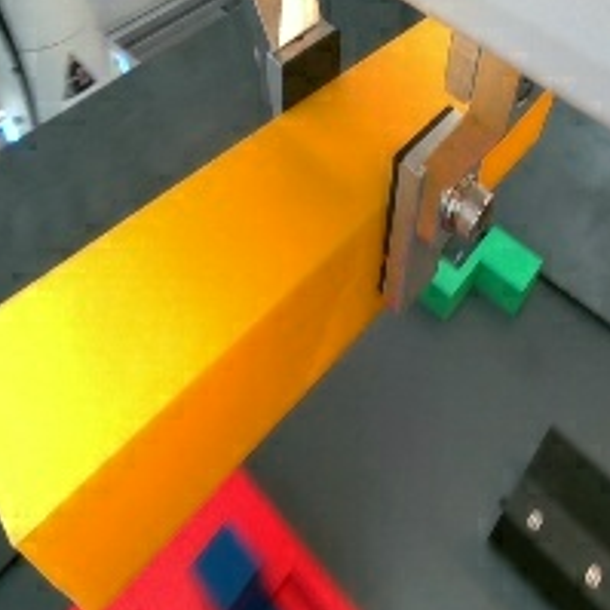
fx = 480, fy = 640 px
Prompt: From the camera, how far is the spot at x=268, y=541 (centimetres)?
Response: roughly 33.7 cm

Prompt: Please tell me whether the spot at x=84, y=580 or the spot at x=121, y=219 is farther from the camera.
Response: the spot at x=121, y=219

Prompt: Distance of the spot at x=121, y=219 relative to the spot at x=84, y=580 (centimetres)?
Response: roughly 36.6 cm

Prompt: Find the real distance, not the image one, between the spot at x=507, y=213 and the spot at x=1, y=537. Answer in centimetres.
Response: roughly 54.3 cm

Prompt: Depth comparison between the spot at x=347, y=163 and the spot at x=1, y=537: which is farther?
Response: the spot at x=1, y=537

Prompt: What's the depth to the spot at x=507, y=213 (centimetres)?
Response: roughly 54.2 cm

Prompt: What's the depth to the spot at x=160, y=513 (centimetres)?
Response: roughly 11.3 cm

